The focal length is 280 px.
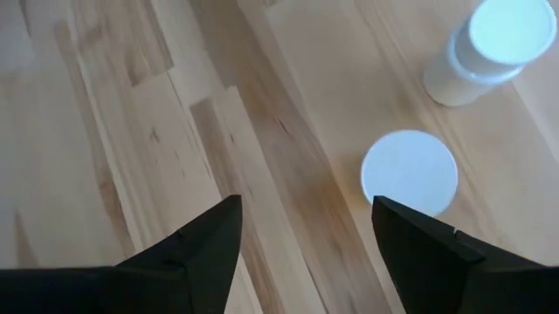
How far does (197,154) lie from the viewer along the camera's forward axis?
0.756ft

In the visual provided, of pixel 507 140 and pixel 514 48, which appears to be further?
pixel 507 140

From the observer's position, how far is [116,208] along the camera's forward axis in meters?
0.24

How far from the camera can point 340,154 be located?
208mm

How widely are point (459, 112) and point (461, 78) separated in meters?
0.05

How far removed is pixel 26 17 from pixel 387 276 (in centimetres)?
40.5

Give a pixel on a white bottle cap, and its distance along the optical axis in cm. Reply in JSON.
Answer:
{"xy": [409, 173], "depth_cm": 13.1}

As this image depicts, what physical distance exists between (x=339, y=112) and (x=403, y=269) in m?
0.14

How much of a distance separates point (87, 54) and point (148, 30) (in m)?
0.07

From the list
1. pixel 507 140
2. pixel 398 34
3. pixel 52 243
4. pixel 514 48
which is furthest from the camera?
pixel 52 243

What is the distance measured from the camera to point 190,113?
0.23 m

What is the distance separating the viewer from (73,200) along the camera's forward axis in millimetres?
250

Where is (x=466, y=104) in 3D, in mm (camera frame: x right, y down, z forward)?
(126, -37, 193)

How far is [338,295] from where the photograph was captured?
19.9 cm

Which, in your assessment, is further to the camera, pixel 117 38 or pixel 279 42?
pixel 117 38

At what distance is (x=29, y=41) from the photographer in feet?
0.91

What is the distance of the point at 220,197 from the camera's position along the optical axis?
0.22 meters

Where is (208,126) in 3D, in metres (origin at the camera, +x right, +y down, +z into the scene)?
(-0.061, -0.026, 0.231)
